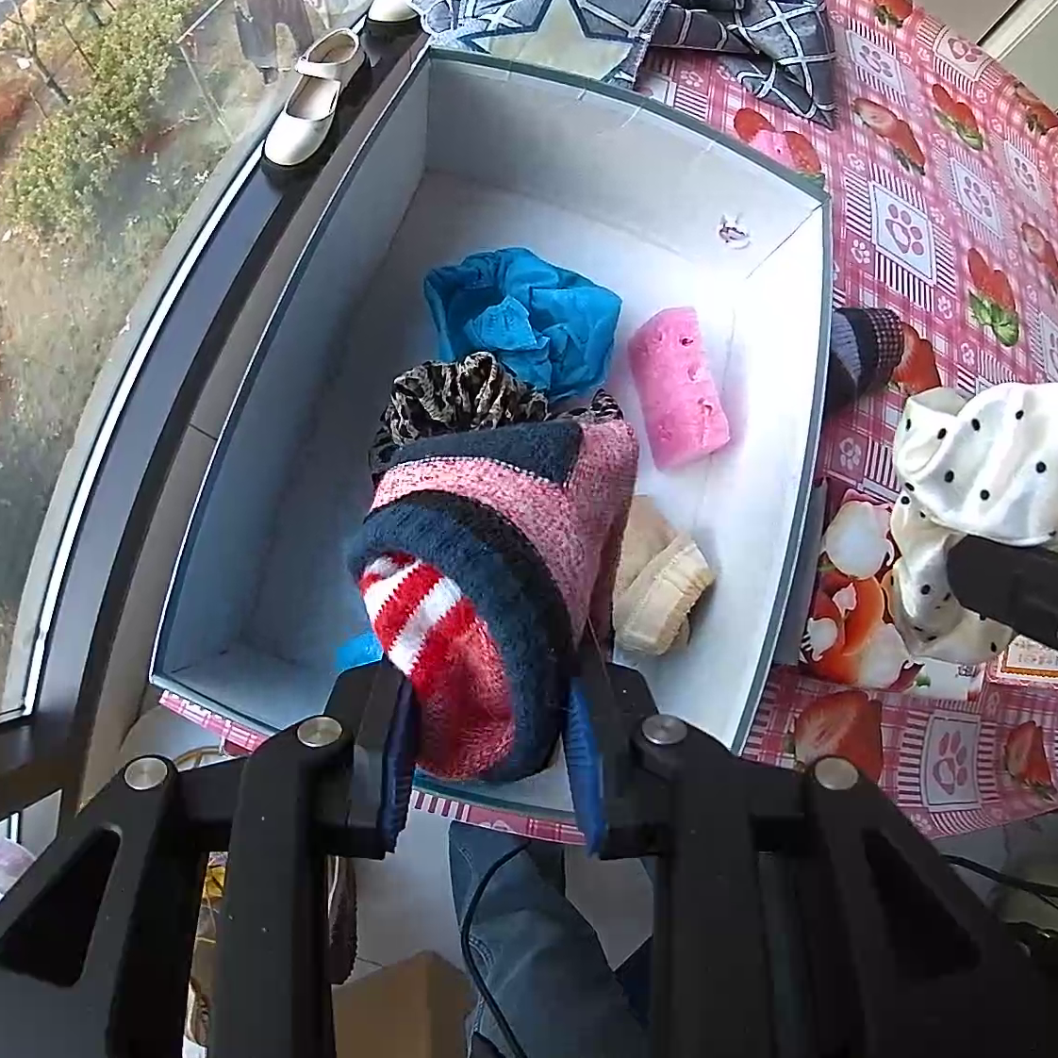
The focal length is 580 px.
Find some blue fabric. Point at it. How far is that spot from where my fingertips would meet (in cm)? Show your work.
Where the fingertips would meet: pixel (487, 627), depth ~ 13.1 cm
Blue fabric: pixel (526, 310), depth ~ 24.3 cm
Forward = object depth - fingertip depth = 24.3 - 13.1 = 11.2 cm
Right of the fingertips ~ 1.7 cm
Down from the fingertips ~ -10.6 cm
Total distance = sqrt(forward**2 + right**2 + down**2) = sqrt(11.2**2 + 1.7**2 + (-10.6)**2) = 15.5 cm
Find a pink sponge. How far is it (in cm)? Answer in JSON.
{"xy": [678, 396], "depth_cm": 25.7}
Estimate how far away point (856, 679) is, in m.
0.22
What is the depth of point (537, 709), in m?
0.09
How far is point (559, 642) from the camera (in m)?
0.09
